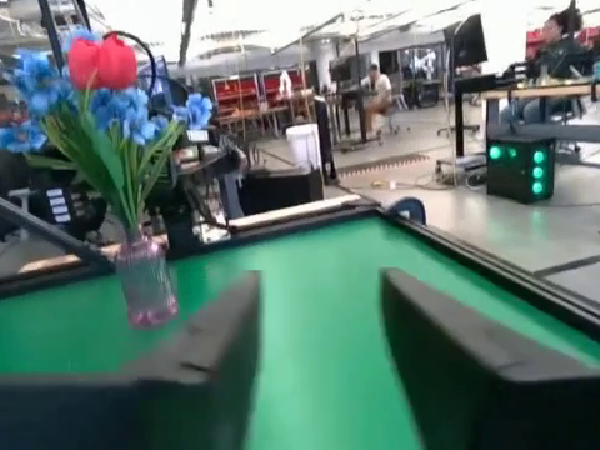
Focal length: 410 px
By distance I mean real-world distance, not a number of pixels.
[request] Please compute the straight-line distance between point (346, 291) and point (159, 325). A rough figure will do.
[reply] Roughly 24 cm in a straight line.
[request] Of the two, point (519, 281) and point (370, 235), which one is farther back?
[reply] I think point (370, 235).
[request] Depth-wise, point (159, 325) or point (498, 130): which comes first?
[reply] Point (159, 325) is closer to the camera.
